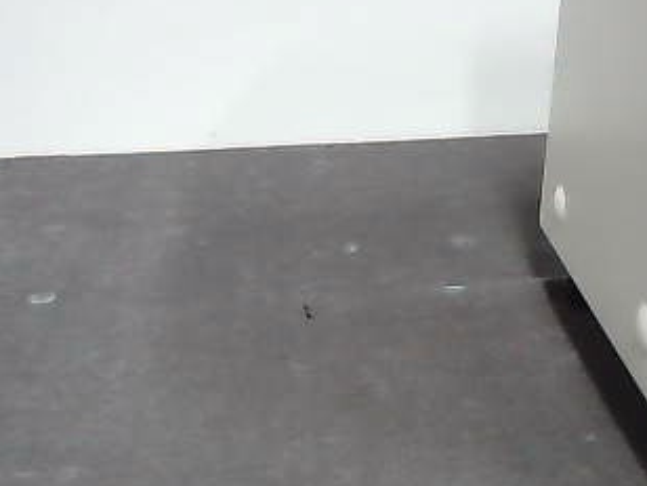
measured depth of the spot at pixel (444, 148):
0.731 meters
depth to the table seen at (51, 472):
0.367 meters
distance from camera to the spot at pixel (122, 455):
0.376 meters
relative depth the spot at pixel (356, 135) wrt the spot at pixel (280, 484):
0.398 meters
the spot at pixel (192, 415) distance from viewpoint:
0.401 meters
range the spot at pixel (192, 415) to the table seen at (51, 472):
0.063 meters
